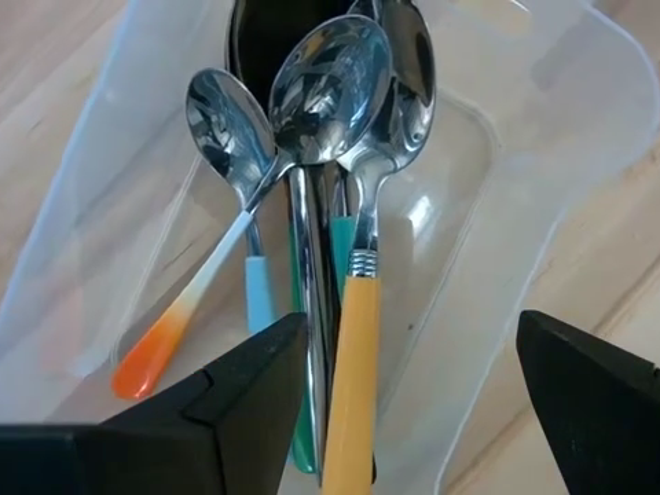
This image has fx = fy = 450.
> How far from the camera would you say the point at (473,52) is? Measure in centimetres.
19.4 cm
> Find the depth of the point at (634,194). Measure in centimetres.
20.9 cm
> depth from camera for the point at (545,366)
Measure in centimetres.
8.7 cm
